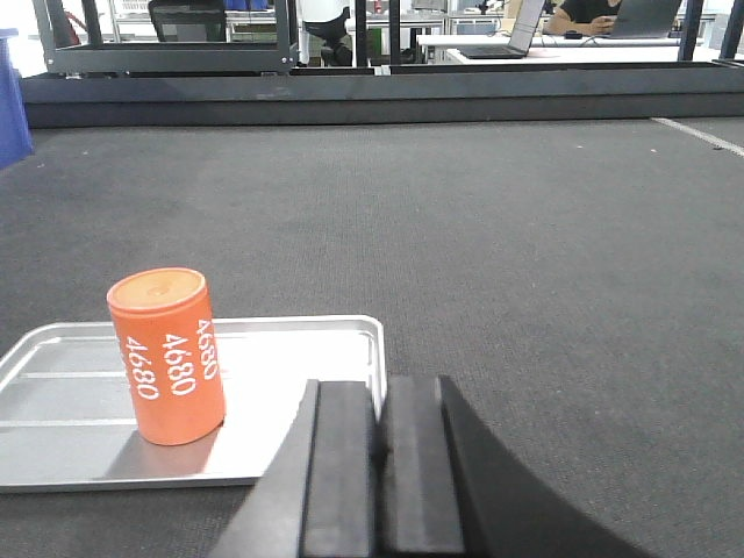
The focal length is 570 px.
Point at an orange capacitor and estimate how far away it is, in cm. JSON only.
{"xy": [166, 355], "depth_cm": 27.4}
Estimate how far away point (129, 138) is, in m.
0.901
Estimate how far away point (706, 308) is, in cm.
41.7
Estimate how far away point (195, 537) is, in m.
0.249
